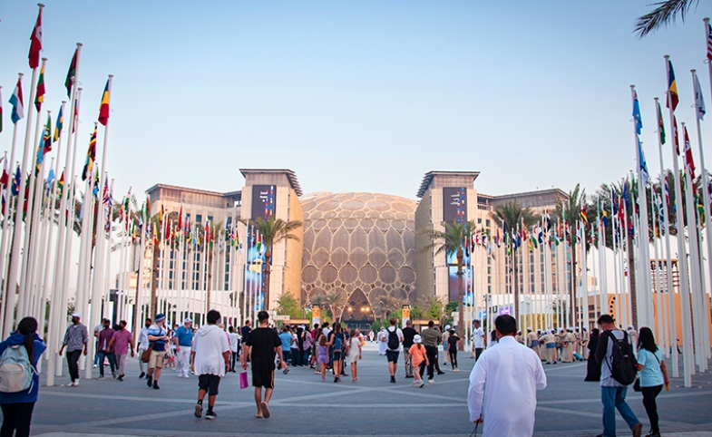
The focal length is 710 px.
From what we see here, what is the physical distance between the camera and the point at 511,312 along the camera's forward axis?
149 ft

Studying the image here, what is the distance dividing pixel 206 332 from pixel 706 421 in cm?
707

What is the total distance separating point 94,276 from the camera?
738 inches

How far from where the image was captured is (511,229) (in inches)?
1788

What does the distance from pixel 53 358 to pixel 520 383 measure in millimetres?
13065

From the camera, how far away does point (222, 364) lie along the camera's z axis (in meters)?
10.0

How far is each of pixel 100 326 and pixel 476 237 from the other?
29456 millimetres

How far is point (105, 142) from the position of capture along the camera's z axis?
19.1 m

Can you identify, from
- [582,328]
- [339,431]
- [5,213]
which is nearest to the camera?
[339,431]

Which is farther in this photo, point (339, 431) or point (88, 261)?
point (88, 261)

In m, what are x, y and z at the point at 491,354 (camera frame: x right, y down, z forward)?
(0.98, 0.99, 5.12)

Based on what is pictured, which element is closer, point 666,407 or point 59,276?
point 666,407

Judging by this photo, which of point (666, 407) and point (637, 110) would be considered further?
point (637, 110)

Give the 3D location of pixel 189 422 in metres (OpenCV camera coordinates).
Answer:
(-2.24, 2.74, 9.49)

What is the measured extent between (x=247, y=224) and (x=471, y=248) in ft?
81.9

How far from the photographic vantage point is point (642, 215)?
20266 millimetres

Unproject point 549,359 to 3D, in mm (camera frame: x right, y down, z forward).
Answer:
(7588, 5539, 27719)

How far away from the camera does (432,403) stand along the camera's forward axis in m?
12.5

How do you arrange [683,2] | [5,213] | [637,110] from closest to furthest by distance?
[683,2]
[5,213]
[637,110]

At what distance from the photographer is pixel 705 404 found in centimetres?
1188

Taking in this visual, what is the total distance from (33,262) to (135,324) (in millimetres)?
17833

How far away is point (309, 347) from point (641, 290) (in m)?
12.0

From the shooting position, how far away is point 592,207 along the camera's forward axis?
4481cm
